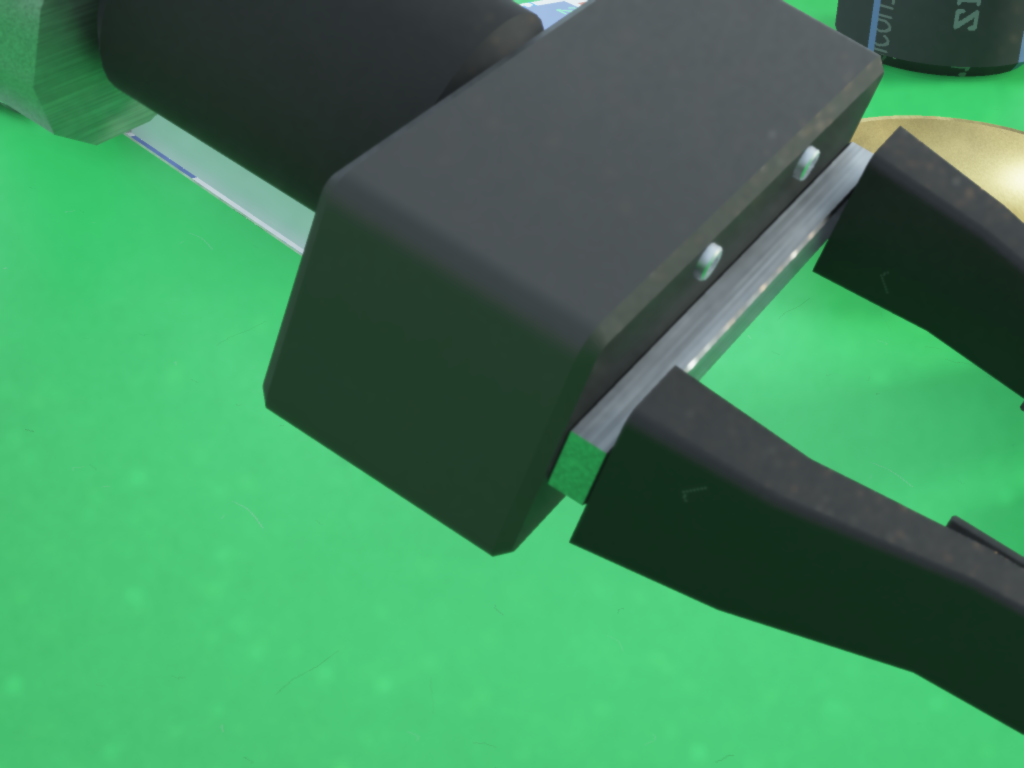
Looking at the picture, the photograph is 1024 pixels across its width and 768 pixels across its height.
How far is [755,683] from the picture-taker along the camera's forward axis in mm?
447

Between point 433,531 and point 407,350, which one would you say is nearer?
point 407,350

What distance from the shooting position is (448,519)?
0.253 meters

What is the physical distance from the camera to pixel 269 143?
0.280 metres

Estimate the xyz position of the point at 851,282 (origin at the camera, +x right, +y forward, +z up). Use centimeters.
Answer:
(5.2, 30.7, 1.5)

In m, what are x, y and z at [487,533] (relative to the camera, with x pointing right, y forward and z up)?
(-0.003, 0.251, -0.019)

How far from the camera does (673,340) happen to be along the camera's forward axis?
0.260 m

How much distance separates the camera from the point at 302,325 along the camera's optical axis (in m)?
0.250

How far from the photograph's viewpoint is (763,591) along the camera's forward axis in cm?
24.2

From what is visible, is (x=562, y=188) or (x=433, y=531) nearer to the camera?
(x=562, y=188)

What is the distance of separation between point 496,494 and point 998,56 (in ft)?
2.066

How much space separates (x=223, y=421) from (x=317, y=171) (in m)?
0.270

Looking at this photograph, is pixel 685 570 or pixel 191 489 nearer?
pixel 685 570

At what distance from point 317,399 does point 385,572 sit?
0.229 metres

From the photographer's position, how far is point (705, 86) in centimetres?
28.0

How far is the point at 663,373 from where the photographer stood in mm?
254

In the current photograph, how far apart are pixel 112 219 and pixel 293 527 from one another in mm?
200

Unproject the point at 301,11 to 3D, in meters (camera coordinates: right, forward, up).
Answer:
(-0.028, 0.273, 0.050)

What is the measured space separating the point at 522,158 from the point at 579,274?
0.073 ft

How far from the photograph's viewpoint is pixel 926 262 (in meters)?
0.300

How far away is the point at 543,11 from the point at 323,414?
1.864ft
